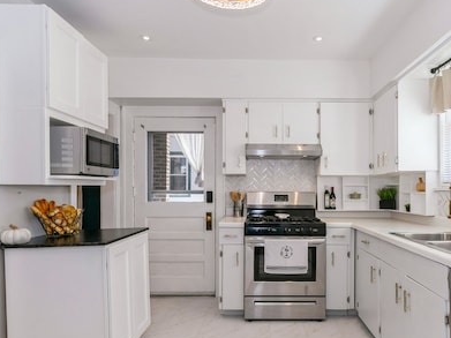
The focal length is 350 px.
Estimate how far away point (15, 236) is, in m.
2.143
